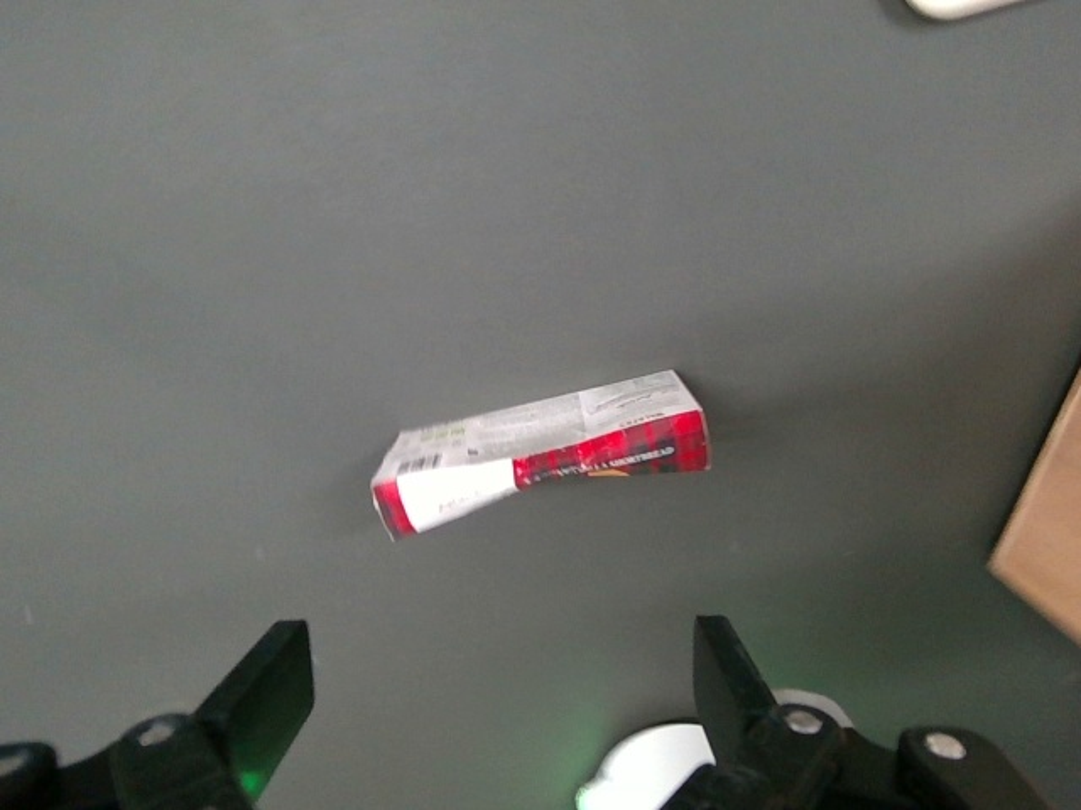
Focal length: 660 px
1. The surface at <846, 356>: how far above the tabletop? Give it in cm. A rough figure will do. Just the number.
0
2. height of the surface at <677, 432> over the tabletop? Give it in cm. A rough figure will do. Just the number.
10
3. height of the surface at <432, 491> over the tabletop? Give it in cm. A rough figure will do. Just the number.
11
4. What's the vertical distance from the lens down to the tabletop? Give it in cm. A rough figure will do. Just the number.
47
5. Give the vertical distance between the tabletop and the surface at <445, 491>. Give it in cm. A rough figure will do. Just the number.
11
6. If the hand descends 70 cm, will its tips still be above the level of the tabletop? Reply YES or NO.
NO.
